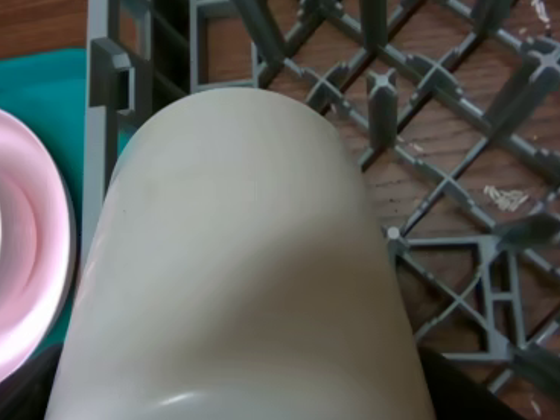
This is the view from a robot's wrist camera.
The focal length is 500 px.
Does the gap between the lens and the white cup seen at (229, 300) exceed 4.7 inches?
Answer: no
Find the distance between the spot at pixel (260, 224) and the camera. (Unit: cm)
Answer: 7.8 centimetres
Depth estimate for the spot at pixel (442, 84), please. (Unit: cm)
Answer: 23.7 centimetres
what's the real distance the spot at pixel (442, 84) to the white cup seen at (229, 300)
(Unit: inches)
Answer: 7.9 inches
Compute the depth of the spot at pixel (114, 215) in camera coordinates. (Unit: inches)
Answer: 3.6 inches
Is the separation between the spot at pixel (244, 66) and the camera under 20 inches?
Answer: yes
